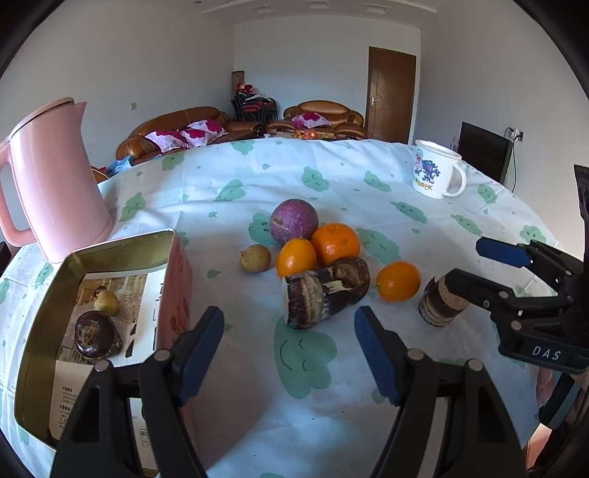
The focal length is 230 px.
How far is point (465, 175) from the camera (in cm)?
29.7
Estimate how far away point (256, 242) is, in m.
0.245
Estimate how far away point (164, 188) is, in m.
0.328
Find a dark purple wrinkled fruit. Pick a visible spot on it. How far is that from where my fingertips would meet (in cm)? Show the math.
Where the fingertips would meet: pixel (287, 310), depth ~ 13.1 cm
Dark purple wrinkled fruit: pixel (295, 218), depth ~ 21.1 cm
Forward = object depth - fingertip depth = 21.1 - 13.1 = 8.0 cm
Right of the fingertips ~ 0.7 cm
Down from the fingertips ~ -6.6 cm
Total distance = sqrt(forward**2 + right**2 + down**2) = sqrt(8.0**2 + 0.7**2 + (-6.6)**2) = 10.4 cm
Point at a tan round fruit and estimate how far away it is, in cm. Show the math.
Position in the image: (256, 257)
Edge pixels: (239, 258), (271, 258)
Apparent size = 271 - 239 = 32 px
True size ~ 2.8 cm
Distance = focal length * true size / apparent size = 230 * 2.8 / 32 = 20.1 cm
